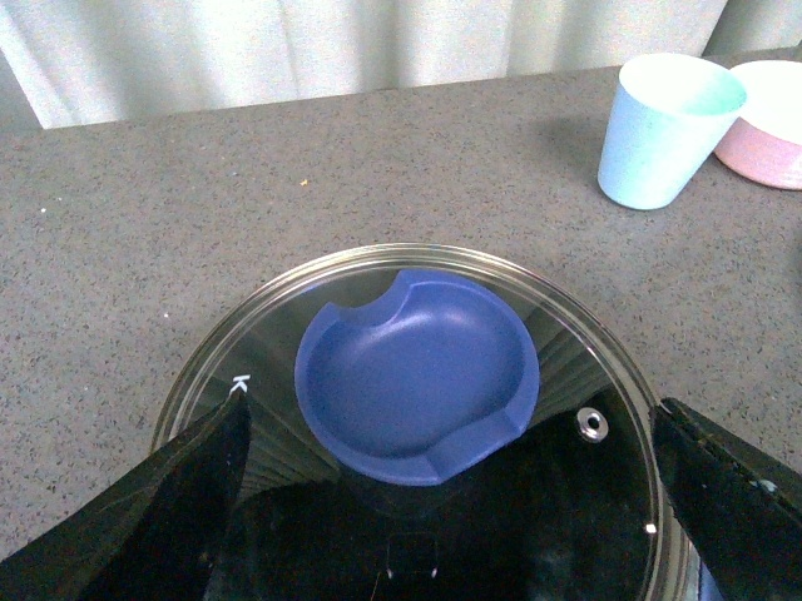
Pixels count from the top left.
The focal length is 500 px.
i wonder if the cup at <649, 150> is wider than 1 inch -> Yep.
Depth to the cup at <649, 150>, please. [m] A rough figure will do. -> 0.31
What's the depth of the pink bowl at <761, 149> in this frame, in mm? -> 357
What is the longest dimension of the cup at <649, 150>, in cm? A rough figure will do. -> 10
